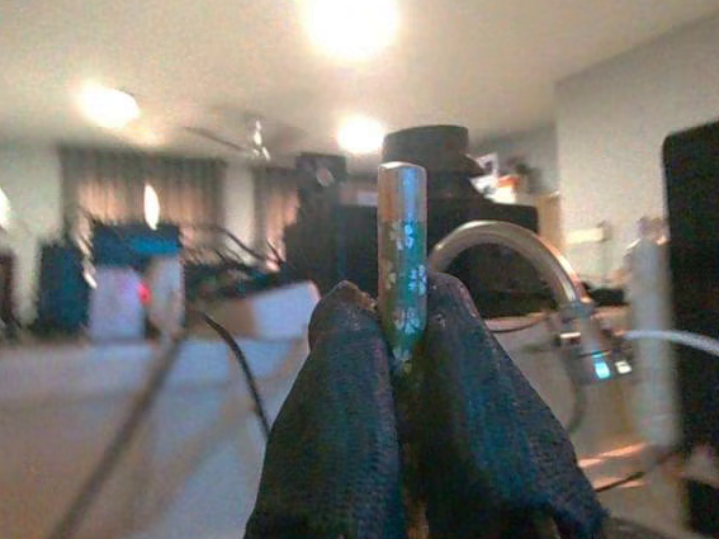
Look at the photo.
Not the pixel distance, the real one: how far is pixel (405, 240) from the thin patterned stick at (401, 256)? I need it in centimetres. About 0.3 centimetres.
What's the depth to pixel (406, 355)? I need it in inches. About 3.2 inches.
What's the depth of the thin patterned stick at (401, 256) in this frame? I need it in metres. About 0.083 metres.
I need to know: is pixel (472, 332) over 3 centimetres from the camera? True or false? True.
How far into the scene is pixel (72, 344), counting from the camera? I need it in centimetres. About 39.4 centimetres.
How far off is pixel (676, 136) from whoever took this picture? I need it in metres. About 0.571 metres.
